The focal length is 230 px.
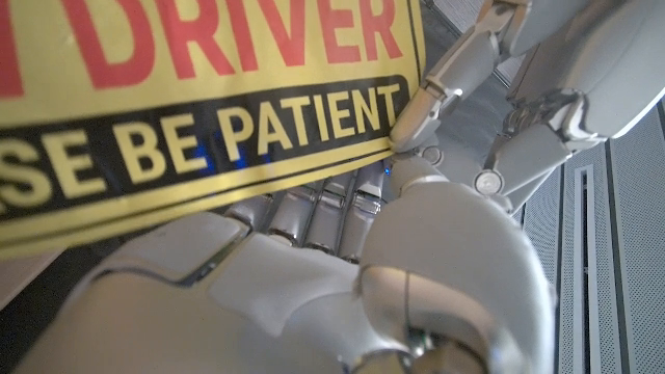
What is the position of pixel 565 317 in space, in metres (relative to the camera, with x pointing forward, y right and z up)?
(1.003, 0.993, -0.490)

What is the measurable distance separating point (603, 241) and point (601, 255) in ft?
0.202

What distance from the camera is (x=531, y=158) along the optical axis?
0.115 m

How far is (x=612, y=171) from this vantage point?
1.125m

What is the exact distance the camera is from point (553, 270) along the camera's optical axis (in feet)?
3.705

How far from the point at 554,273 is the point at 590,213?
0.322m

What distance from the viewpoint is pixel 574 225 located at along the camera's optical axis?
114.7 cm

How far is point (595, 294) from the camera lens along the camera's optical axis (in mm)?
960

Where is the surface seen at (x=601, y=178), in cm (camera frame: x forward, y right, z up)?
(115.2, 131.6, 7.9)

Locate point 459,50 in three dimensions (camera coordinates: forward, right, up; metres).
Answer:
(0.109, 0.058, 0.063)

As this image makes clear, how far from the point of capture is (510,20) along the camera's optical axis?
101 mm

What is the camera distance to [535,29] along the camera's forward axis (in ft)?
0.334

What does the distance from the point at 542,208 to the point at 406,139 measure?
1.647 metres

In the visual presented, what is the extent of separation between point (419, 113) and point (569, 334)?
138.2 centimetres

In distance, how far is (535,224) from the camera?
1305 millimetres

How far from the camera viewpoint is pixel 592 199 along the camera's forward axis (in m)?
1.134
